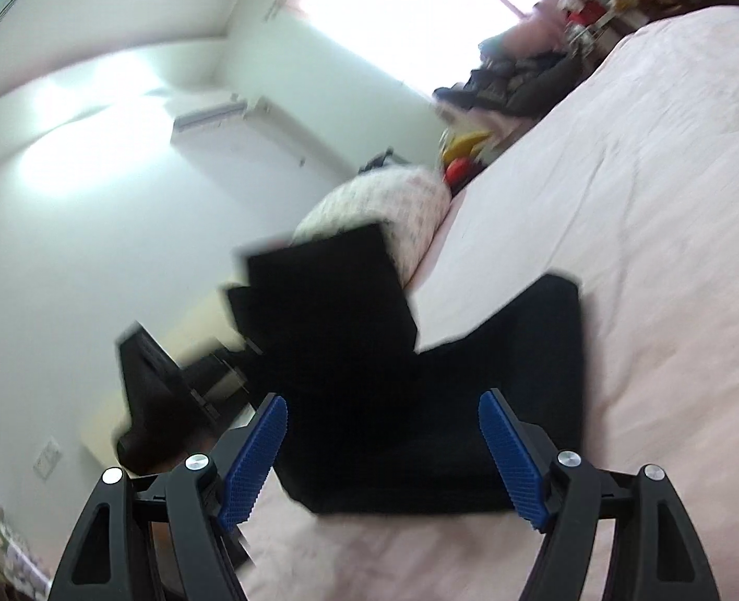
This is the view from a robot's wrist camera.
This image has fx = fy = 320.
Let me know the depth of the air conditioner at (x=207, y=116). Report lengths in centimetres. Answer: 201
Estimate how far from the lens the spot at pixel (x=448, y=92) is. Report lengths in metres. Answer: 1.40
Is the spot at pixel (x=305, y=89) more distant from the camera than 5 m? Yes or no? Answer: no
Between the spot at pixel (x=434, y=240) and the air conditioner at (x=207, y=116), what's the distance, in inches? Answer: 86
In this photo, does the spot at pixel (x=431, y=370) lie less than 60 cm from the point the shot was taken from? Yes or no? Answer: yes
